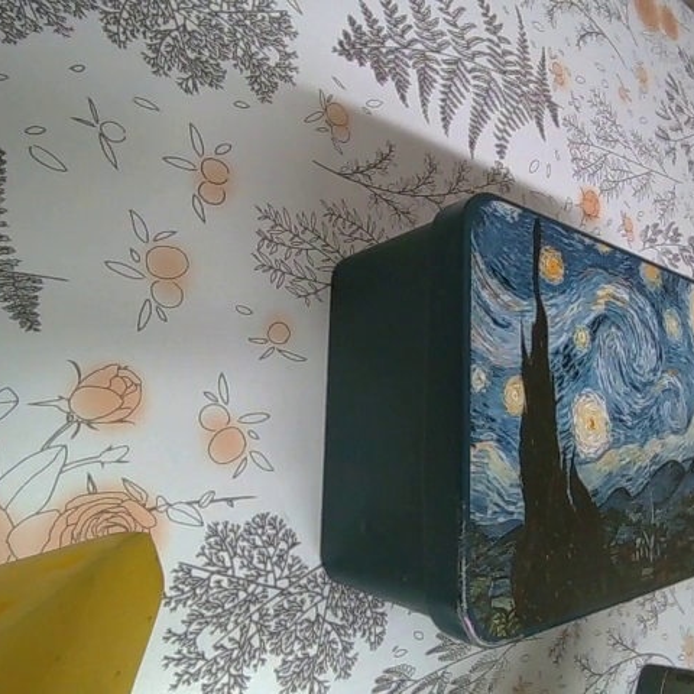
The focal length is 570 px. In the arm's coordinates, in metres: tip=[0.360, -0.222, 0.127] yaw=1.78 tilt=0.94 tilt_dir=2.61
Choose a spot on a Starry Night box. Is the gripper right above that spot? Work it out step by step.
Starry Night box: pixel (393, 434)
Going straight down, the gripper lands at: (196, 511)
Error right in the image ≈ 0.043 m
Error up in the image ≈ 0.023 m
Image right, in the arm's axes = (cos(yaw), sin(yaw)) = (cos(1.78), sin(1.78)) = (-0.208, 0.978)
Image up, in the arm's axes = (-sin(yaw), cos(yaw)) = (-0.978, -0.208)
Move = error right × image right + error up × image up = 0.043 × (-0.208, 0.978) + 0.023 × (-0.978, -0.208) = (-0.031, 0.037) m
Target = tip + move = (0.360, -0.222) + (-0.031, 0.037) = (0.329, -0.185) m
Distance to move = √((-0.031)² + 0.037²) = 0.048 m
Lined up (within 0.02 m)? 0.048 ≥ 0.02, so no
